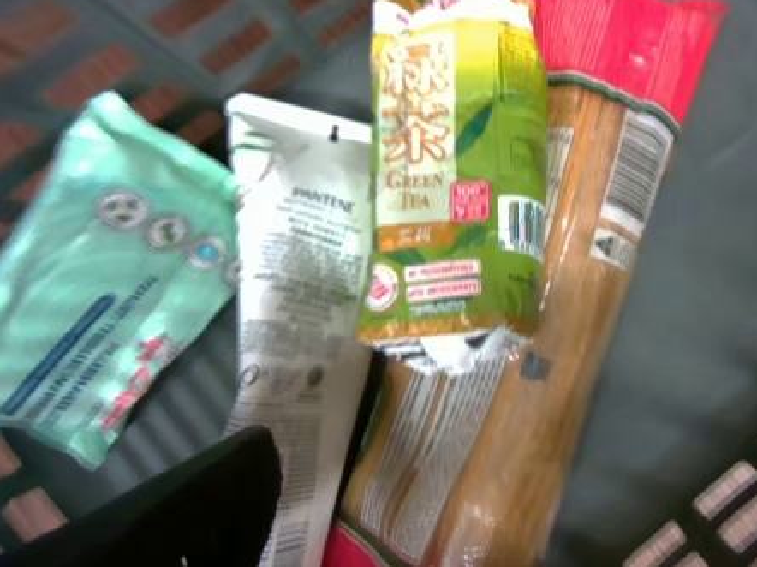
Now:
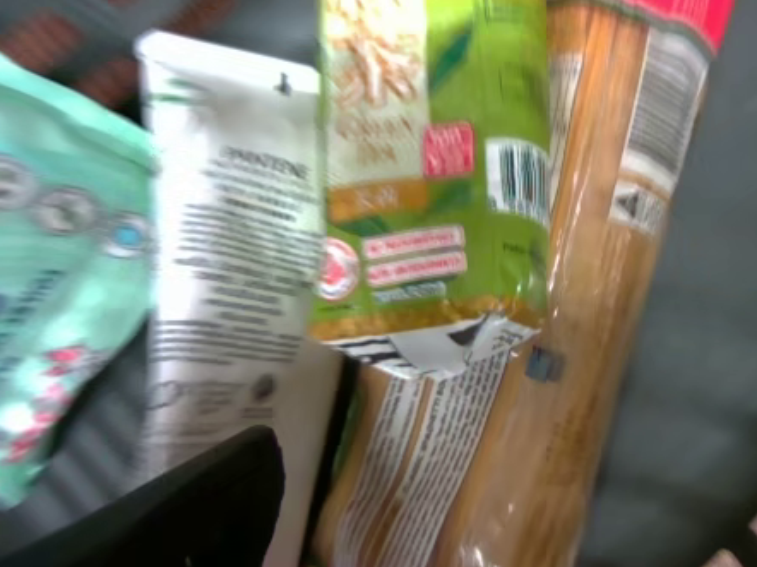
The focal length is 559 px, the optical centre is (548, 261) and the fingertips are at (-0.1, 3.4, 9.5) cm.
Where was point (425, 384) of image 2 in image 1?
[440, 379]
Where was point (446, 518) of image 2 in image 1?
[453, 483]
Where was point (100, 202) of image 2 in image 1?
[190, 226]
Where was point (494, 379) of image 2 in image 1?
[495, 377]
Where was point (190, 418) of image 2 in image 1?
[264, 397]
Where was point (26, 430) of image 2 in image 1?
[117, 404]
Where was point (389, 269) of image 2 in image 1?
[423, 290]
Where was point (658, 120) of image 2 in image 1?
[630, 181]
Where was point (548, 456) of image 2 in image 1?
[535, 438]
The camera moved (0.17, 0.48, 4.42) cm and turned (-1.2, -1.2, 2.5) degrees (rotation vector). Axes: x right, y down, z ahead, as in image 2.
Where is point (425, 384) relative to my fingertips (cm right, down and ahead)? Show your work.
In image 1: (440, 379)
Lens distortion: small
With the camera's turn undone = (440, 379) rotated by (1.2, 1.2, -2.5) degrees = (457, 371)
Disparity in x = 457 - 425 = 32 px
Pixels from centre = 457 - 548 = -91 px
Depth = (focal length × move right - pixels from centre × move ahead) / disparity = (559 × 0.17 - (-91) × 4.42) / 32 = (95.03 - (-402.22)) / 32 = 497.25 / 32 = 15.5 cm
Right of the camera = (x - centre x) × depth / focal length = (425 - 548) × 15.5 / 559 = -3.4 cm
Down from the camera = (y - centre y) × depth / focal length = (384 - 261) × 15.5 / 559 = 3.4 cm
Offset = (right, down, depth) - fingertips = (-3.4, 3.4, 15.5) - (-0.1, 3.4, 9.5) = (-3.3, 0.0, 6.0) cm
Would the fingertips close on that exact spot? no
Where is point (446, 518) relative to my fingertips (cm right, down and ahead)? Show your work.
In image 1: (453, 483)
Lens distortion: small
With the camera's turn undone = (453, 483) rotated by (1.2, 1.2, -2.5) degrees = (475, 473)
Disparity in y = 473 - 518 = -45 px
Pixels from centre = 473 - 261 = 212 px
Depth = (focal length × move down - pixels from centre × move ahead) / disparity = (559 × 0.48 - 212 × 4.42) / (-45) = (268.32 - 937.04) / (-45) = -668.72 / (-45) = 14.9 cm
Right of the camera = (x - centre x) × depth / focal length = (446 - 548) × 14.9 / 559 = -2.7 cm
Down from the camera = (y - centre y) × depth / focal length = (518 - 261) × 14.9 / 559 = 6.9 cm
Offset = (right, down, depth) - fingertips = (-2.7, 6.9, 14.9) - (-0.1, 3.4, 9.5) = (-2.6, 3.5, 5.4) cm
Would the fingertips close on that exact spot? no
